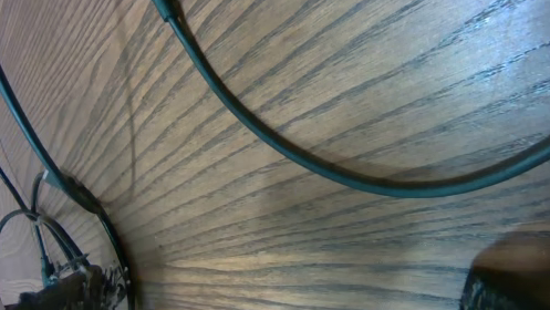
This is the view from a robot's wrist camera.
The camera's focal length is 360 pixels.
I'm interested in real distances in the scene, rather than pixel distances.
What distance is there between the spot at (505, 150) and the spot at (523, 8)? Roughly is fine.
30 mm
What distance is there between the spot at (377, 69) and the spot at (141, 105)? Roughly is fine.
123 mm
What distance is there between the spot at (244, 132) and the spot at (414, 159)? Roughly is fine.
64 mm
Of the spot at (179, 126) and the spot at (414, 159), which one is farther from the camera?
the spot at (179, 126)
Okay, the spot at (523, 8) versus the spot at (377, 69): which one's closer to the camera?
the spot at (523, 8)
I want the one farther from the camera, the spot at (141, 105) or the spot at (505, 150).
the spot at (141, 105)
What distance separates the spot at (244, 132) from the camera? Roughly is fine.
134 mm
